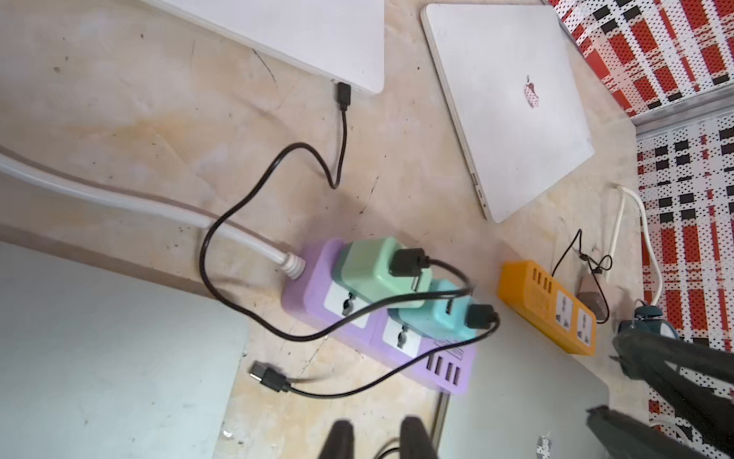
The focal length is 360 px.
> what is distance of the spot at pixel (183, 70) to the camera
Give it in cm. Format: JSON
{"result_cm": 22}
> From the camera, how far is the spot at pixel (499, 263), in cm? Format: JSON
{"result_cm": 38}
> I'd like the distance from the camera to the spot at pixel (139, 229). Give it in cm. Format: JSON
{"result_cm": 19}
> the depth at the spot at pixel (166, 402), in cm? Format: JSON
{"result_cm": 18}
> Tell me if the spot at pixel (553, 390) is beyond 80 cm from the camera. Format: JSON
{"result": false}
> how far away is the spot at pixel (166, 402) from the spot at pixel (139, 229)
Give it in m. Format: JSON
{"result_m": 0.08}
